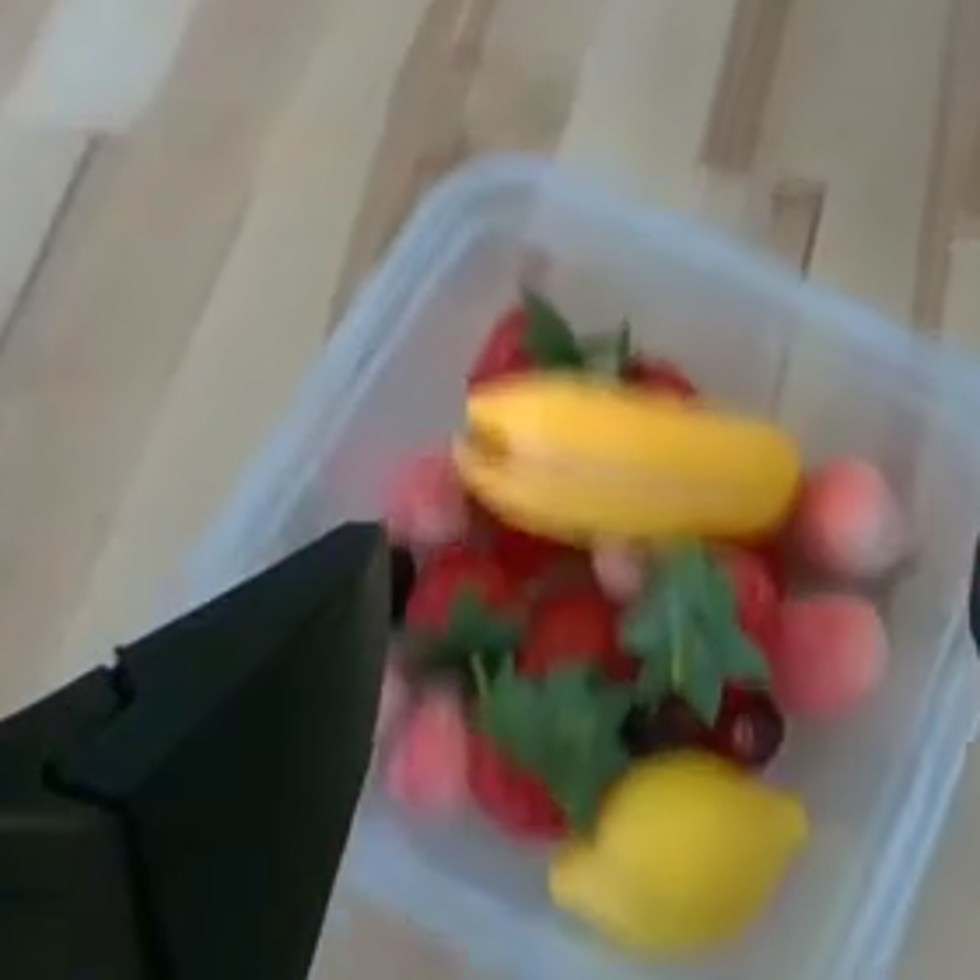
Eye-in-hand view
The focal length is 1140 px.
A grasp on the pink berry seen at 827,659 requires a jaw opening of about 3.0 centimetres.
